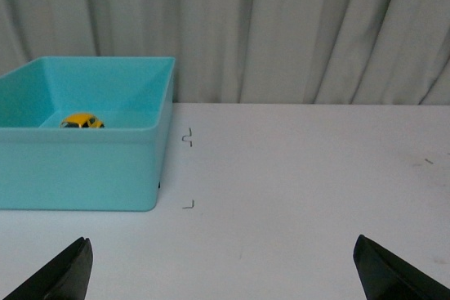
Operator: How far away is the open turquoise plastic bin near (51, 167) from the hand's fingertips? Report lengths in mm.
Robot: About 280 millimetres straight-line.
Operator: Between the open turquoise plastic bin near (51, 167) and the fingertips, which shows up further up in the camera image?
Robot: In the camera image, the open turquoise plastic bin near (51, 167) appears further up.
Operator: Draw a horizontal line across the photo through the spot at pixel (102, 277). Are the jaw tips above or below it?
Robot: In the photo, the jaw tips are above the spot at pixel (102, 277).
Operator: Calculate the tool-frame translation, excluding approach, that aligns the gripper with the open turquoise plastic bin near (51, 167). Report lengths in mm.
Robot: You'd move 150 millimetres to the left and 95 millimetres down.
